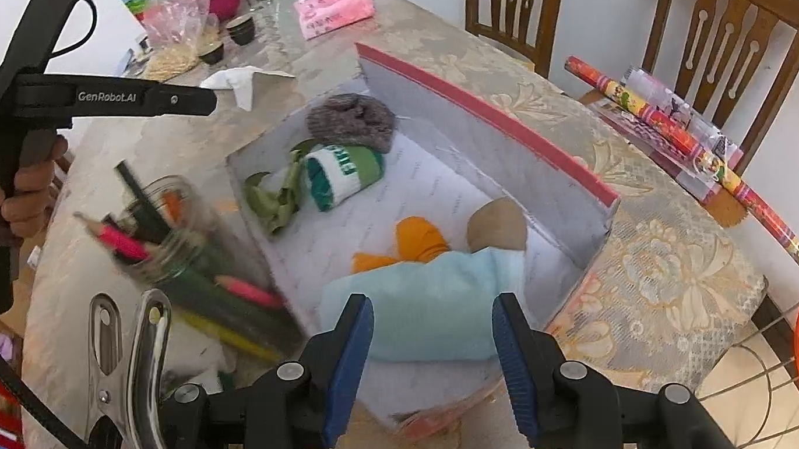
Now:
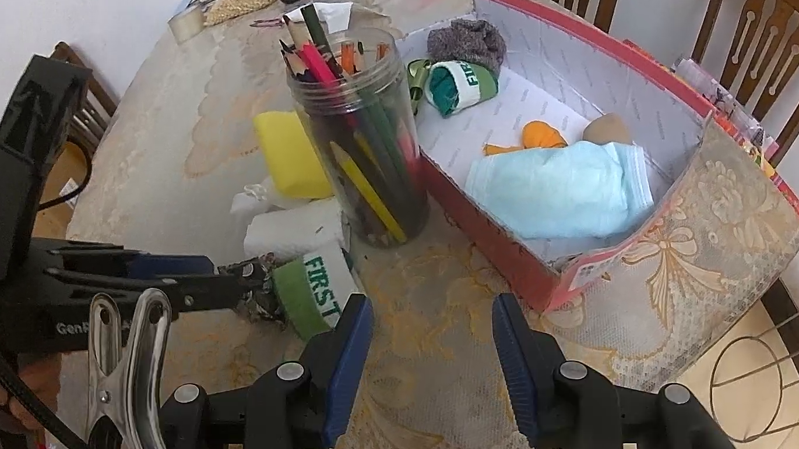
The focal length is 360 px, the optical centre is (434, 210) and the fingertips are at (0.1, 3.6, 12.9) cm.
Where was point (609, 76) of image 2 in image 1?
[499, 148]
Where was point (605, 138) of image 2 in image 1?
[482, 241]
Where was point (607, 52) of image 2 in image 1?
[491, 122]
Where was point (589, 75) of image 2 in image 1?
[480, 146]
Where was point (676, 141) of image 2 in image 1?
[581, 227]
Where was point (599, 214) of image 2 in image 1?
[474, 337]
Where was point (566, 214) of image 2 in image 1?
[434, 339]
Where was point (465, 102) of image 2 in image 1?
[343, 194]
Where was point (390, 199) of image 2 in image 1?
[244, 332]
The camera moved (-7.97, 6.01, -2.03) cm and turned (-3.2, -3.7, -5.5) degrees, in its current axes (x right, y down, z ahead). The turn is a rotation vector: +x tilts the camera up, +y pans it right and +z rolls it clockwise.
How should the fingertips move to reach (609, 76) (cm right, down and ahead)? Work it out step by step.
Match in image 1: (499, 148)
Lens distortion: too large to triangulate
Estimated depth ≈ 25.3 cm
Right of the camera ≈ 14.2 cm
Down from the camera ≈ -10.9 cm
From the fingertips = (right, down, depth) − fingertips = (14.2, -10.9, 25.3) − (0.1, 3.6, 12.9) = (14.1, -14.5, 12.4) cm
If I closed now, would that point be between the fingertips? no
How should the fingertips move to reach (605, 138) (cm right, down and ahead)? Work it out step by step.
Match in image 1: (482, 241)
Lens distortion: too large to triangulate
Estimated depth ≈ 24.0 cm
Right of the camera ≈ 12.6 cm
Down from the camera ≈ -5.3 cm
From the fingertips = (right, down, depth) − fingertips = (12.6, -5.3, 24.0) − (0.1, 3.6, 12.9) = (12.5, -8.9, 11.1) cm
If I closed now, would that point be between the fingertips? no
